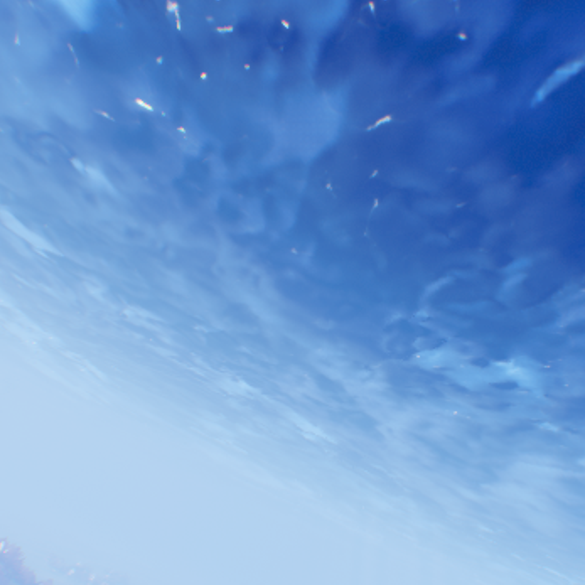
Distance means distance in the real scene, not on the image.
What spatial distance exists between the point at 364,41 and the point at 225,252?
792 cm

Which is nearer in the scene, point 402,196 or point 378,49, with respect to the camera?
point 378,49

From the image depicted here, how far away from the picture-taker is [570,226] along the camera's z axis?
27.0ft

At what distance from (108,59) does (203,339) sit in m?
13.2

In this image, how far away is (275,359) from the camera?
20345 mm

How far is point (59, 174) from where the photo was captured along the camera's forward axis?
15.2 metres

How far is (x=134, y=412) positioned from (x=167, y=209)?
4232cm

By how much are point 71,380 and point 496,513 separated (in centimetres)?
3902

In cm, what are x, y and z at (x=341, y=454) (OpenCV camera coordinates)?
(286, 934, 2974)

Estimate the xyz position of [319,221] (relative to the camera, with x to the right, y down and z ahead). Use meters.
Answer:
(0.62, -1.38, 11.40)

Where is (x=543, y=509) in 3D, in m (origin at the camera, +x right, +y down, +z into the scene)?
(11.26, 9.75, 21.90)

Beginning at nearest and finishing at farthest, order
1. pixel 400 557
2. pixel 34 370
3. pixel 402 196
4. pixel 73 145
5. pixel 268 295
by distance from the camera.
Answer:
pixel 402 196, pixel 73 145, pixel 268 295, pixel 34 370, pixel 400 557

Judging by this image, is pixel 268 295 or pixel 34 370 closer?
pixel 268 295

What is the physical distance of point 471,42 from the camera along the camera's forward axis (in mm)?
6748

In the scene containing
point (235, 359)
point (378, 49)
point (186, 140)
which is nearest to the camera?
point (378, 49)

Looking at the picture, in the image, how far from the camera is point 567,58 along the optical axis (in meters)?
6.28

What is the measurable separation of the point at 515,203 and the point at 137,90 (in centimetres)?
696

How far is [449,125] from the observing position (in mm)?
7867

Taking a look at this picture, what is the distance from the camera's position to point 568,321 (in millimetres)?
10156

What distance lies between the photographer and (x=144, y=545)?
253 feet

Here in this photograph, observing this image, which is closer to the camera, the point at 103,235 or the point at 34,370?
the point at 103,235

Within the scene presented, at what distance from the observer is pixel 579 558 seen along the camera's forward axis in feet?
88.7

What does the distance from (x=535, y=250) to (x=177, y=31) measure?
261 inches
